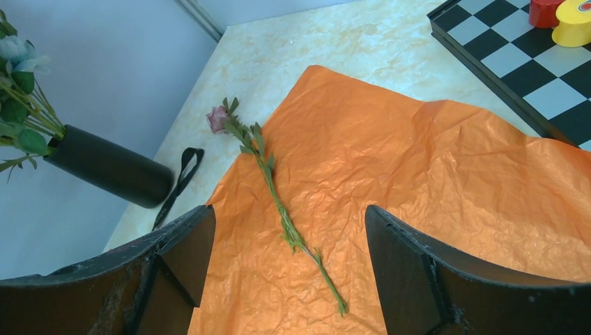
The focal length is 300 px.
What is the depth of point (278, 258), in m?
0.43
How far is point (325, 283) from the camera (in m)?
0.38
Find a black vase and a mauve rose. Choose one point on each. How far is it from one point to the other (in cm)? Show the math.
Black vase: pixel (107, 165), depth: about 54.6 cm
Mauve rose: pixel (218, 116), depth: about 60.6 cm
Gap in the image plane: about 21.3 cm
Depth gap = 60.6 - 54.6 = 6.0 cm
Straight-line distance = sqrt(gap in the image plane^2 + depth gap^2) = sqrt(21.3^2 + 6.0^2) = 22.1 cm
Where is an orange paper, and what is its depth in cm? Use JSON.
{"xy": [485, 185], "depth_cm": 31.4}
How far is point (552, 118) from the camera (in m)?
0.29
